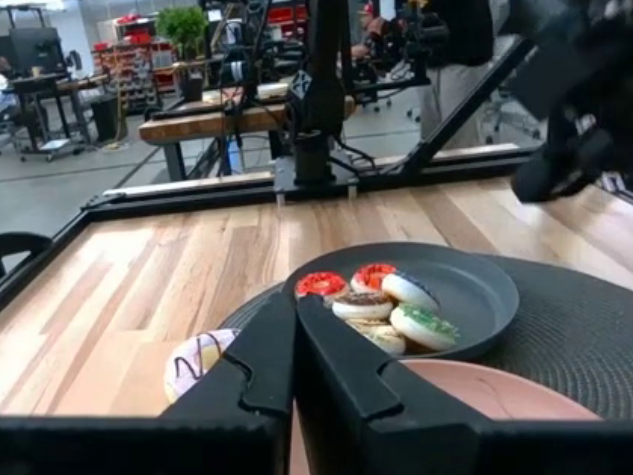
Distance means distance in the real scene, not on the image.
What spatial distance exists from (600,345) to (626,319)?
0.044 metres

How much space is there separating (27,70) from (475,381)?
510.7 centimetres

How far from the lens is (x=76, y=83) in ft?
14.420

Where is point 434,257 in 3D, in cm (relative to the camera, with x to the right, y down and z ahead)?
(11.7, 2.1, 51.2)

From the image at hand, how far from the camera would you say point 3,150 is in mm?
4880

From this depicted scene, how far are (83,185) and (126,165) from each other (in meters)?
0.519

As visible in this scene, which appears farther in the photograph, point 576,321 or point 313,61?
point 313,61

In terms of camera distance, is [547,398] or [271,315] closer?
[271,315]

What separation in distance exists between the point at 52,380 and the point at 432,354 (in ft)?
0.998

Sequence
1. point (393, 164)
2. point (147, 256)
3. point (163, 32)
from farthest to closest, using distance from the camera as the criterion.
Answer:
1. point (163, 32)
2. point (393, 164)
3. point (147, 256)

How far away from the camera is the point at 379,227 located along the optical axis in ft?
2.037

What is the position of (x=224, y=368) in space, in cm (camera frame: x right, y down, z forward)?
(-1.3, 1.9, 6.9)

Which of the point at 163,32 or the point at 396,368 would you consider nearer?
the point at 396,368

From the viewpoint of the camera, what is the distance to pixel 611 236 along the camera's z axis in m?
0.547

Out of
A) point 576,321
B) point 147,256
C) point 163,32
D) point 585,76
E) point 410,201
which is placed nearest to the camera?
point 585,76

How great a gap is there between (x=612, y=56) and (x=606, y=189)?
1.395ft

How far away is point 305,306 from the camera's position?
3.84 inches

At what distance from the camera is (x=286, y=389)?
0.065m

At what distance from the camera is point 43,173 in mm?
4048

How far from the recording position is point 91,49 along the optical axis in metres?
4.428

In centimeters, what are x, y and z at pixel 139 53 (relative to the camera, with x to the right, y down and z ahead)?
(-155.1, -161.4, 412.0)

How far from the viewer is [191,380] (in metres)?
0.331

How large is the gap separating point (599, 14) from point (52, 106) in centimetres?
525.7
